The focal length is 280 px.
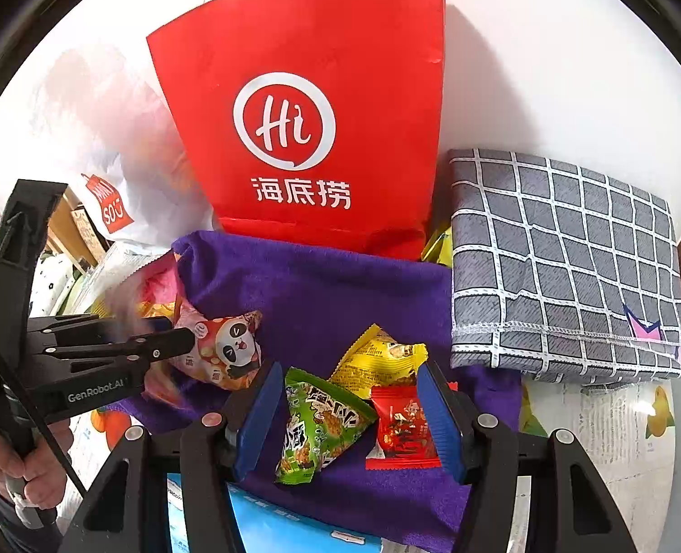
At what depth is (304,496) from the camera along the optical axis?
0.478 feet

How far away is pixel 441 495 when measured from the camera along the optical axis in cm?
13.4

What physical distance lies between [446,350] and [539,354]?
0.078m

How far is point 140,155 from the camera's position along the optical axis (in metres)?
0.219

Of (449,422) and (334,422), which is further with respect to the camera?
(334,422)

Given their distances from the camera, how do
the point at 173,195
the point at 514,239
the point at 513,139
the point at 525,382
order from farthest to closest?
the point at 173,195
the point at 513,139
the point at 514,239
the point at 525,382

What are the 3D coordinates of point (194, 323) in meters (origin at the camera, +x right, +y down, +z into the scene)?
(-0.109, 0.033, 0.186)

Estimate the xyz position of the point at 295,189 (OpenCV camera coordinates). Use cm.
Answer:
(-3.9, -7.5, 23.1)

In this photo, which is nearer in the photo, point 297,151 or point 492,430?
point 492,430

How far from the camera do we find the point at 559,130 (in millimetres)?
201

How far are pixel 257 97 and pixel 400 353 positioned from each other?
0.201 m

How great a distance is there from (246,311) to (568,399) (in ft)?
1.051

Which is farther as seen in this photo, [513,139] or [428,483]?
[513,139]

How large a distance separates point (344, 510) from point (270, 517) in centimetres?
6.0

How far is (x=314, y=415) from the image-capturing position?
150mm

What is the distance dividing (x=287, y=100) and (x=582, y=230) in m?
0.301

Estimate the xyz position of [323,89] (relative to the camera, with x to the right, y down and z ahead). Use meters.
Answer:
(-0.012, -0.124, 0.154)

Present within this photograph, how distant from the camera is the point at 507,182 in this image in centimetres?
23.8

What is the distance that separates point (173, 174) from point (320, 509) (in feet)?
1.126

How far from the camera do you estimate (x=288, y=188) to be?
0.762 ft

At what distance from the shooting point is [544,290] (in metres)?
0.181

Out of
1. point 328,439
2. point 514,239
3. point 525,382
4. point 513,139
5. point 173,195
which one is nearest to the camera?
point 328,439

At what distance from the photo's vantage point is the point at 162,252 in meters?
0.338
